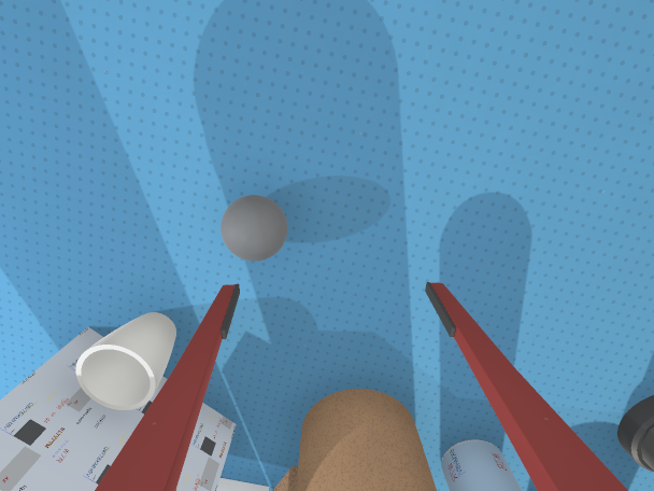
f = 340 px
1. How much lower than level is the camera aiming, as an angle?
71°
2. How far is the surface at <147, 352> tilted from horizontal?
85°
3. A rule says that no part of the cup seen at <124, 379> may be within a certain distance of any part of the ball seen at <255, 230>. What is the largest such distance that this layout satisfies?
10.4 cm
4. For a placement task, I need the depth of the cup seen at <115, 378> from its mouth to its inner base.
6.6 cm
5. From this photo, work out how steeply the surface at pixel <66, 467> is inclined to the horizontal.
90°
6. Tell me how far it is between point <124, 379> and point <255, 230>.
19.0 cm
